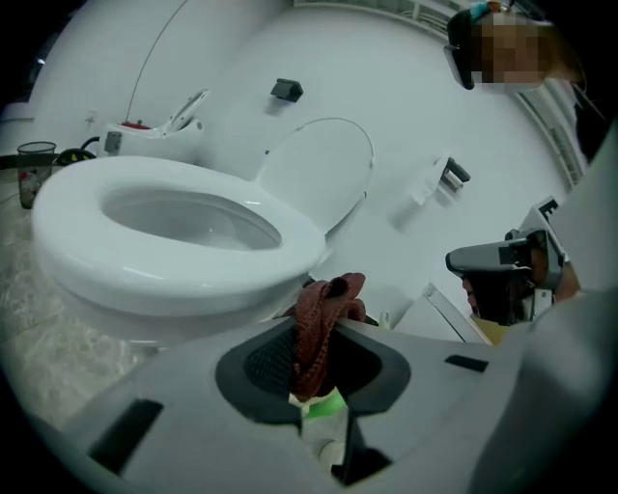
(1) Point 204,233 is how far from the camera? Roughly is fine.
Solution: Roughly 33 centimetres.
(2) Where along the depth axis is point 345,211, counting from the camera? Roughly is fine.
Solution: Roughly 43 centimetres.
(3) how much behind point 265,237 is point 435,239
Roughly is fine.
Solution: Roughly 31 centimetres.
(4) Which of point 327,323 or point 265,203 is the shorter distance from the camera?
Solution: Point 327,323.
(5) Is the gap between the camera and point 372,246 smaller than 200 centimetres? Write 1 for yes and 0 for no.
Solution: 1
